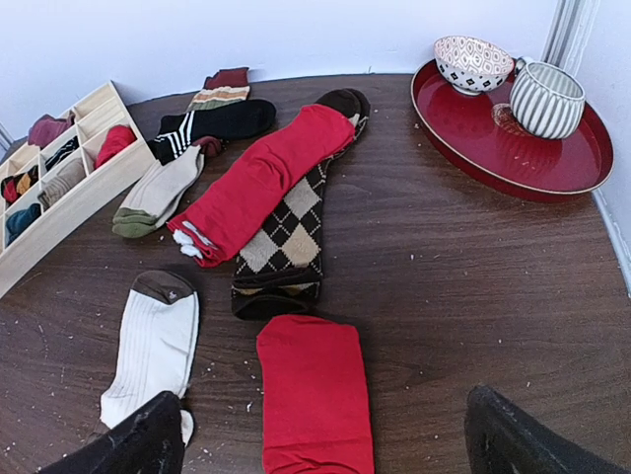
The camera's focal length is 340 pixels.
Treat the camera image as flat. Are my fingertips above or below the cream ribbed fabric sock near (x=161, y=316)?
The fingertips appear below the cream ribbed fabric sock near (x=161, y=316) in the camera image.

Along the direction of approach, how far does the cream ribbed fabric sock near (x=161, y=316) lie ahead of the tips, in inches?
Estimated 6.6 inches.

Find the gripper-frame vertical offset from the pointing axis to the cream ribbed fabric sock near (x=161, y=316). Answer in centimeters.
Go 9.5 centimeters down.

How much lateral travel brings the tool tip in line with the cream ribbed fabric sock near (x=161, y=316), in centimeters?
14.9 centimeters to the left.

